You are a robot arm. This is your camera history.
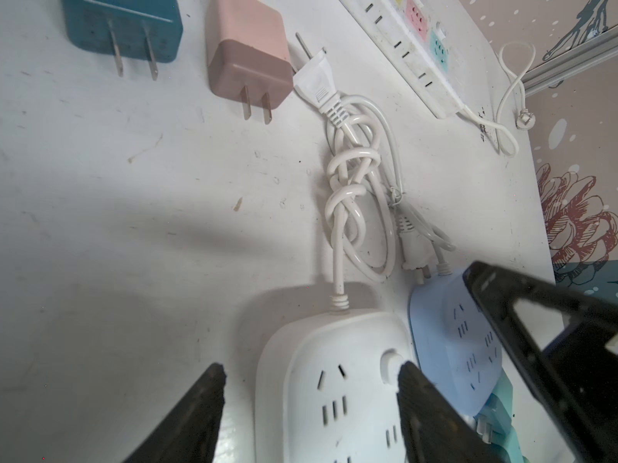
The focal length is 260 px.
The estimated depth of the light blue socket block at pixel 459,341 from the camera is 20 centimeters.
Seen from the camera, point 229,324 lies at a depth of 13 centimeters.
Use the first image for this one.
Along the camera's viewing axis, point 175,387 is 11 centimeters out.
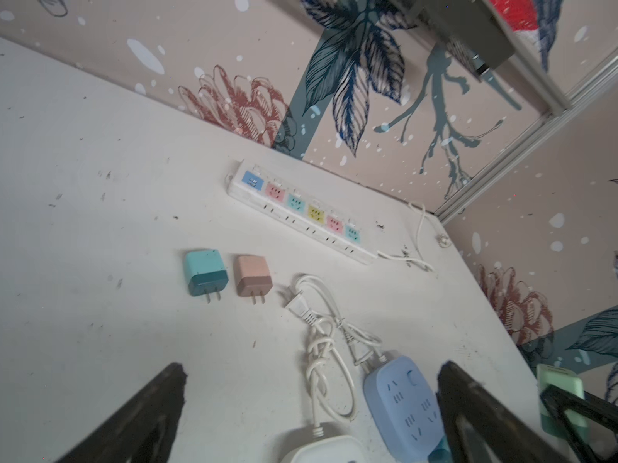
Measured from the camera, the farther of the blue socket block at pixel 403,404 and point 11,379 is the blue socket block at pixel 403,404.
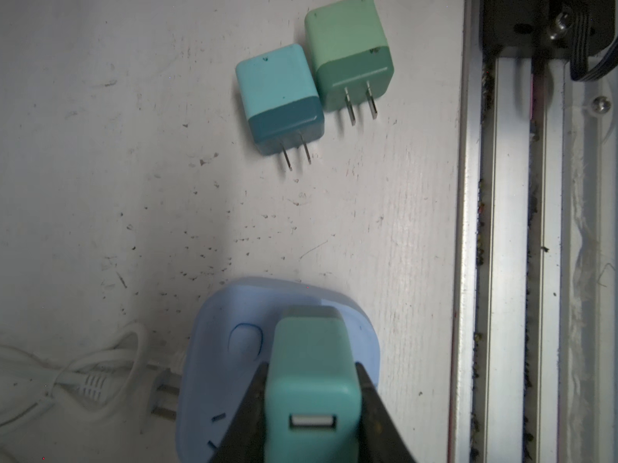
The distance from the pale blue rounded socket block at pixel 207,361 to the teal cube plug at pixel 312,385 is 8 centimeters.
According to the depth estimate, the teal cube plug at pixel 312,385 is 7 centimeters from the camera.
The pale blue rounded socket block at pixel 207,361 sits 13 centimeters from the camera.
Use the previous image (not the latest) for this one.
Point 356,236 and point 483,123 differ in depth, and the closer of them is point 356,236.
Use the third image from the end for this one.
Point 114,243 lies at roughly 11 centimeters from the camera.
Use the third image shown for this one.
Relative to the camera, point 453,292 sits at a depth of 16 centimeters.
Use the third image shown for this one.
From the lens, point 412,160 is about 16 centimeters away.
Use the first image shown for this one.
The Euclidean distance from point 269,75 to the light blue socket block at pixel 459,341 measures 22 centimeters.
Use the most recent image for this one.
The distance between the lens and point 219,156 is 17 centimeters.
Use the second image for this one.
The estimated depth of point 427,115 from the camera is 67 centimeters.
